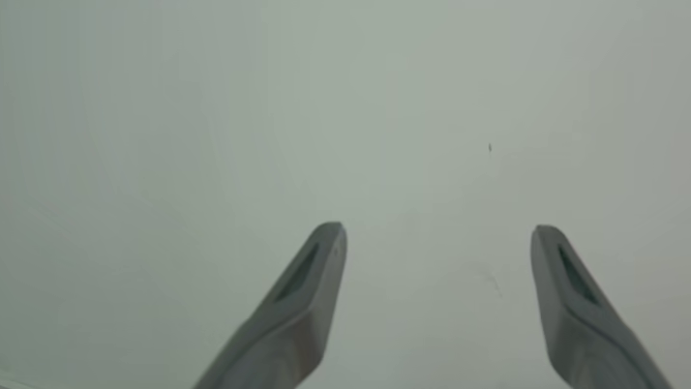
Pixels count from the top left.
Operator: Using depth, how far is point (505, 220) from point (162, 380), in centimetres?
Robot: around 59.6 centimetres
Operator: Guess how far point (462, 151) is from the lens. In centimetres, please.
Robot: around 51.8 centimetres
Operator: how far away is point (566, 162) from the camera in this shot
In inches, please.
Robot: around 18.8 inches
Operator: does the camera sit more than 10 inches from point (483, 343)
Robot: yes
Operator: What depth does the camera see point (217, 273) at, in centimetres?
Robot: around 68.9 centimetres
